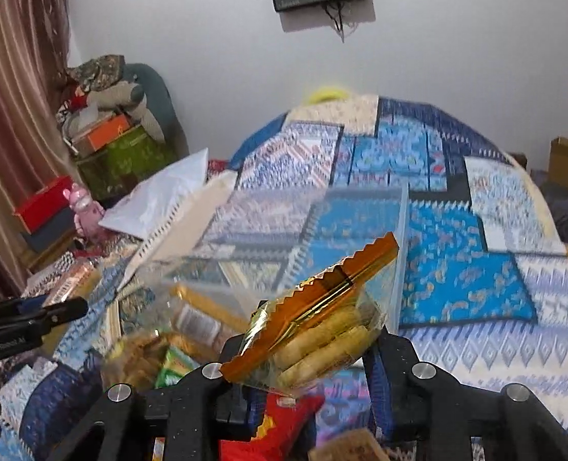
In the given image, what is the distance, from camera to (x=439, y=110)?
620 mm

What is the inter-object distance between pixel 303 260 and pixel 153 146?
1529mm

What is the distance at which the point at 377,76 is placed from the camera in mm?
1216

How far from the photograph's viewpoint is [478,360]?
205mm

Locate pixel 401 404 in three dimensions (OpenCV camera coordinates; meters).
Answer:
(0.028, 0.044, 0.066)

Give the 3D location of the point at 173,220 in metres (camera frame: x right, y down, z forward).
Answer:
(-0.199, -0.019, 0.548)

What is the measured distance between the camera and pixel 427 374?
0.072 meters

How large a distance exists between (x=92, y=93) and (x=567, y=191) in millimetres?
2423

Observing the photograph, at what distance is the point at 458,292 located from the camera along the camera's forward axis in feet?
0.875

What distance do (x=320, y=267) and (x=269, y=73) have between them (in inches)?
51.37

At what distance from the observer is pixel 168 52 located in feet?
4.825

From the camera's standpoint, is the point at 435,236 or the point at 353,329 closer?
the point at 353,329

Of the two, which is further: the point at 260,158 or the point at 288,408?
the point at 260,158

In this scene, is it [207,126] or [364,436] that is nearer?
[364,436]

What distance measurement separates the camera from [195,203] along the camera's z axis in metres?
0.560

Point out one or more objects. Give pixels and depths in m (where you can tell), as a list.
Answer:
- clear bin (324, 223)
- gold-edged cookie packet (318, 331): 0.088 m

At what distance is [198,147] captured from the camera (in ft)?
5.870

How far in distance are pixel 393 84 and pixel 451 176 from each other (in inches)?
37.45
